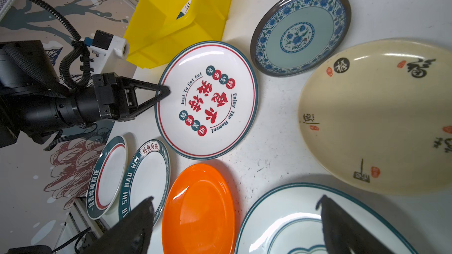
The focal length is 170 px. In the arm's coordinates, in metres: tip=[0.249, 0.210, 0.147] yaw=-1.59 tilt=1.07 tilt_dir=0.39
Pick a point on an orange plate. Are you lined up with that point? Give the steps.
Orange plate: pixel (199, 211)
Spot straight below the gripper: (300, 203)
Offset right in the image ~ -0.163 m
Offset up in the image ~ -0.011 m
Image right, in the arm's axes = (cos(yaw), sin(yaw)) = (cos(-1.59), sin(-1.59)) = (-0.019, -1.000)
Image up, in the arm's axes = (-sin(yaw), cos(yaw)) = (1.000, -0.019)
Move = offset right * image right + offset up * image up = -0.163 * (-0.019, -1.000) + (-0.011) * (1.000, -0.019) = (-0.008, 0.163) m
Target = tip + move = (0.249, 0.210) + (-0.008, 0.163) = (0.241, 0.373) m
Length of the move = sqrt((-0.008)**2 + 0.163**2) = 0.163 m
Lined up (within 0.02 m)? 0.163 >= 0.02, so no
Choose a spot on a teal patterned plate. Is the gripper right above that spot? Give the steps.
Teal patterned plate: pixel (302, 28)
Spot straight below the gripper: (300, 203)
Offset right in the image ~ 0.043 m
Offset up in the image ~ 0.234 m
Image right, in the arm's axes = (cos(yaw), sin(yaw)) = (cos(-1.59), sin(-1.59)) = (-0.019, -1.000)
Image up, in the arm's axes = (-sin(yaw), cos(yaw)) = (1.000, -0.019)
Move = offset right * image right + offset up * image up = 0.043 * (-0.019, -1.000) + 0.234 * (1.000, -0.019) = (0.233, -0.047) m
Target = tip + move = (0.249, 0.210) + (0.233, -0.047) = (0.482, 0.163) m
Length of the move = sqrt(0.233**2 + (-0.047)**2) = 0.238 m
Lined up (within 0.02 m)? 0.238 >= 0.02, so no
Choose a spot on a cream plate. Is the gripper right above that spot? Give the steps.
Cream plate: pixel (388, 105)
Spot straight below the gripper: (300, 203)
Offset right in the image ~ 0.104 m
Offset up in the image ~ 0.087 m
Image right, in the arm's axes = (cos(yaw), sin(yaw)) = (cos(-1.59), sin(-1.59)) = (-0.019, -1.000)
Image up, in the arm's axes = (-sin(yaw), cos(yaw)) = (1.000, -0.019)
Move = offset right * image right + offset up * image up = 0.104 * (-0.019, -1.000) + 0.087 * (1.000, -0.019) = (0.085, -0.106) m
Target = tip + move = (0.249, 0.210) + (0.085, -0.106) = (0.334, 0.104) m
Length of the move = sqrt(0.085**2 + (-0.106)**2) = 0.136 m
Lined up (within 0.02 m)? 0.136 >= 0.02, so no
